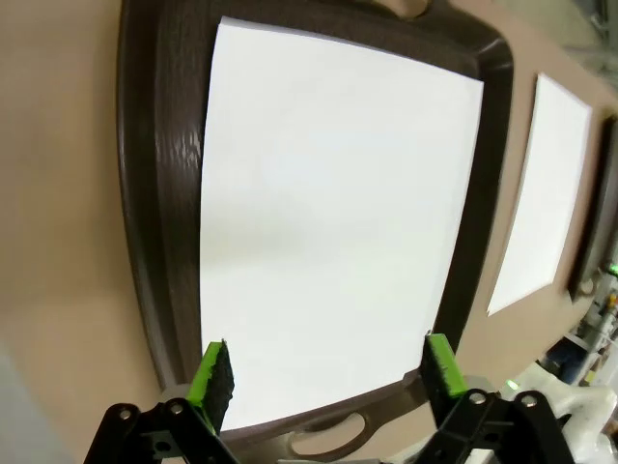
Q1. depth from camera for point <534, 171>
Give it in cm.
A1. About 35.2 cm.

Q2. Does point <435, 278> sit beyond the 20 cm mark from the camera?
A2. Yep.

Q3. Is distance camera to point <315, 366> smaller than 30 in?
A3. Yep.

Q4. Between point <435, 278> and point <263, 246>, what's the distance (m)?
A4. About 0.182 m.

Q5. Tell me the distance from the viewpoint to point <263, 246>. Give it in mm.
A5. About 218 mm.

